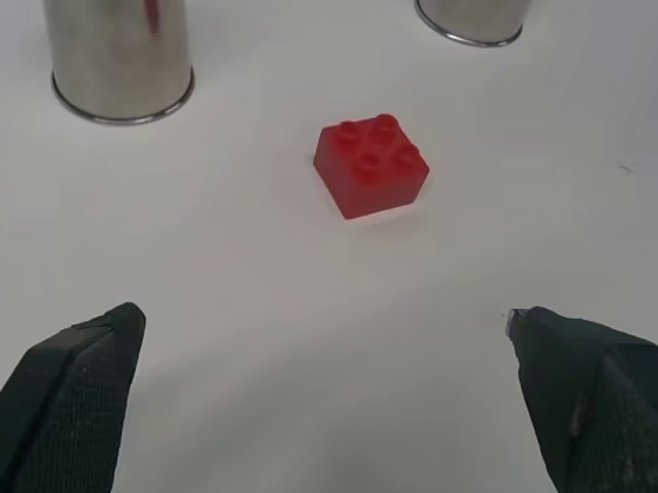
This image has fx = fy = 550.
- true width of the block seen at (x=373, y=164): 3.8 cm.
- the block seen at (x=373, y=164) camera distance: 20.1 cm.
